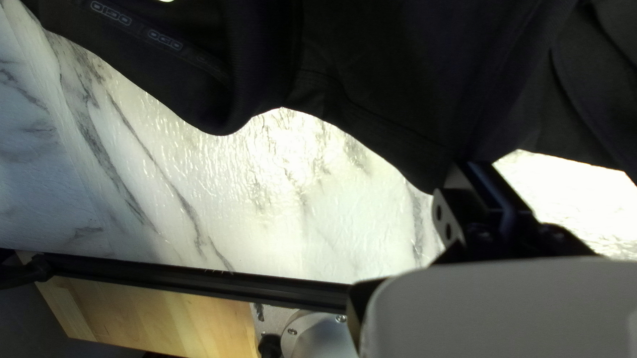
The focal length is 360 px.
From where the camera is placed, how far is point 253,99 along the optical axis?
0.663 ft

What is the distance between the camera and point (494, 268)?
0.077 meters

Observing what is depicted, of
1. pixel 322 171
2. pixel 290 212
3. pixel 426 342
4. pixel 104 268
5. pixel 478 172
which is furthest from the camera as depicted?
pixel 104 268

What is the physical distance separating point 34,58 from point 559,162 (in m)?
0.370

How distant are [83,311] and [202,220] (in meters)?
0.263

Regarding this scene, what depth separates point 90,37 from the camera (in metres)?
0.218

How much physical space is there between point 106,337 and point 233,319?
0.204 metres

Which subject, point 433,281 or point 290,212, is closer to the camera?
point 433,281

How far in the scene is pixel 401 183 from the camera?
25.1cm

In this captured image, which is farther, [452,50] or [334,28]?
[334,28]

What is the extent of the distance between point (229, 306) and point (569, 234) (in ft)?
1.100

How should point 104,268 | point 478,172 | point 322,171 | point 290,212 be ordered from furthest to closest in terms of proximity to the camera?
1. point 104,268
2. point 290,212
3. point 322,171
4. point 478,172

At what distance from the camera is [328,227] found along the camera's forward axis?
0.285 metres

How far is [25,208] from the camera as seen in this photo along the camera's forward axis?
13.89 inches

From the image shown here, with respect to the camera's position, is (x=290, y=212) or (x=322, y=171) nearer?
(x=322, y=171)

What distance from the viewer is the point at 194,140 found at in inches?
10.68

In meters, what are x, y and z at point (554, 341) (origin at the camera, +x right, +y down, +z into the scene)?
(0.040, 0.026, 0.062)

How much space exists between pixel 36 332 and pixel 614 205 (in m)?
0.641

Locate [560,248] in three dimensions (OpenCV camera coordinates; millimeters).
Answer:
(69, 17, 102)

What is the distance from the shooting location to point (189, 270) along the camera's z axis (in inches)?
13.65

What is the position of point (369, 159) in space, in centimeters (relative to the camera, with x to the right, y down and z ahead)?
(3.4, -1.9, 24.7)

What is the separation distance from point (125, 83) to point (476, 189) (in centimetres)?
24.9

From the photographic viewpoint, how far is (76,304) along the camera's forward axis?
0.439 meters
